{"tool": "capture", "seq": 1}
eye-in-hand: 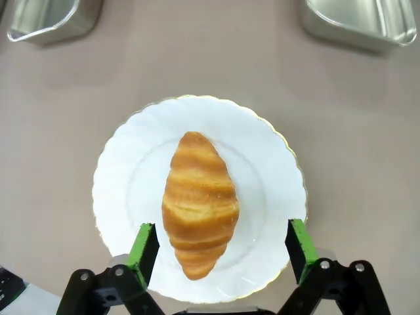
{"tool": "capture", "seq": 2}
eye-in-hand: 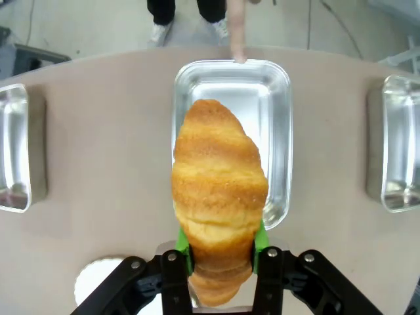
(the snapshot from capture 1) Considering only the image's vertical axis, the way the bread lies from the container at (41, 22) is down.
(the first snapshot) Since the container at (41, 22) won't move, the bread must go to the left in the image to meet it.
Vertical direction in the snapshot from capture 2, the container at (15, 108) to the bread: down.
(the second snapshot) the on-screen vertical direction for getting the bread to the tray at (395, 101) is up
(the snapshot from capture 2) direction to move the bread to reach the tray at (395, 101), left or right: right
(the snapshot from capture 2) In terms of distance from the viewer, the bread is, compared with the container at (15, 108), closer.
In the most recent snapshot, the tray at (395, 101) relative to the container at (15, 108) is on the right.
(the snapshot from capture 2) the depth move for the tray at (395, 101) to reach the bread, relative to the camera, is closer
